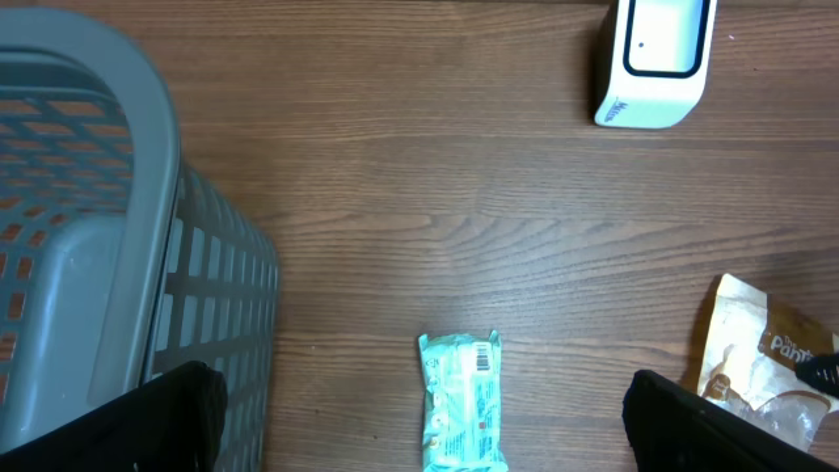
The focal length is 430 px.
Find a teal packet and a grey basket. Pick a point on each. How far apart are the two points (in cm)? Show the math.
Teal packet: at (462, 355), depth ≈ 39.4 cm
Grey basket: at (140, 274), depth ≈ 15.2 cm
Gap in the image plane ≈ 16.8 cm
Depth gap = 39.4 - 15.2 = 24.2 cm
Straight-line distance = √(gap in the image plane² + depth gap²) = √(16.8² + 24.2²) = 29.5 cm
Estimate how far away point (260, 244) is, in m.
0.347
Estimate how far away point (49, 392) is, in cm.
40.0
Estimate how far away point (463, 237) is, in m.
0.435
